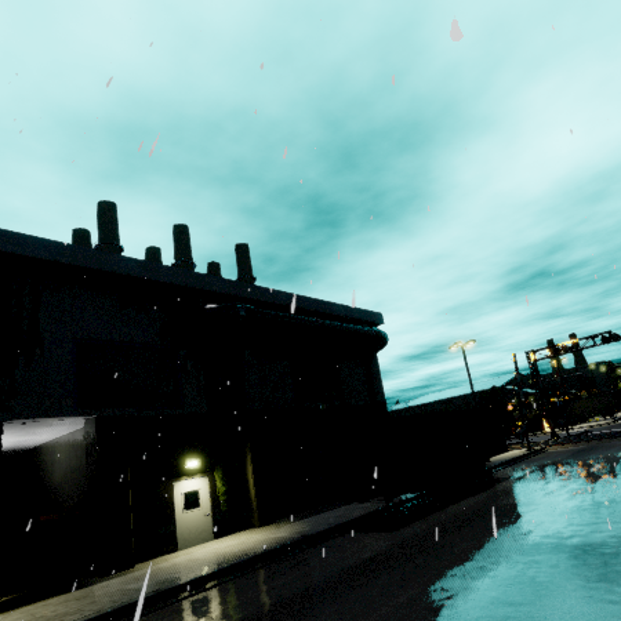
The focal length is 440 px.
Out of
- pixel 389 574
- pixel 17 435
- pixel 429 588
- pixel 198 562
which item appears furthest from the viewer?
pixel 17 435

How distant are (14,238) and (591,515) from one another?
60.6 ft

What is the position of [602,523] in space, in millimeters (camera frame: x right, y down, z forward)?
(7080, 5205, 9698)

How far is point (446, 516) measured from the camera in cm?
1406

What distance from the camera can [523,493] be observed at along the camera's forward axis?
1571 cm

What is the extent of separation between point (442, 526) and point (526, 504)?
3262mm

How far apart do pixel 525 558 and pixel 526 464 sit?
774 inches

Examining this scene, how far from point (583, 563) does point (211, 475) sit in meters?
13.6

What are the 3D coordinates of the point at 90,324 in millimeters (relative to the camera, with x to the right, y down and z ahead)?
(-7689, 671, 16376)

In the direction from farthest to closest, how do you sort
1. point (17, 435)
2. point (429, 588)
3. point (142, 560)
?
1. point (17, 435)
2. point (142, 560)
3. point (429, 588)

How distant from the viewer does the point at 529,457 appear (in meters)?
28.7

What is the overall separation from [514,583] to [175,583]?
318 inches

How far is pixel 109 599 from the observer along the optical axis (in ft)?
34.4

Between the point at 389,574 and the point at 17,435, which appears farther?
the point at 17,435

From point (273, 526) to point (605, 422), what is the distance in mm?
55210

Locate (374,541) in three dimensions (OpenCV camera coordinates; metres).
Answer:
(1.94, 6.94, 12.42)

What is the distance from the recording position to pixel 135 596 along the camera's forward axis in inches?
404

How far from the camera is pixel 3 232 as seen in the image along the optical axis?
47.3 feet

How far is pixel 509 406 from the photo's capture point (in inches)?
1301

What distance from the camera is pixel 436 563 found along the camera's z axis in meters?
9.13

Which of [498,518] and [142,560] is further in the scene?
[142,560]

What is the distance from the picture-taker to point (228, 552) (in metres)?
13.6

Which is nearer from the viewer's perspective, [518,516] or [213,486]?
[518,516]
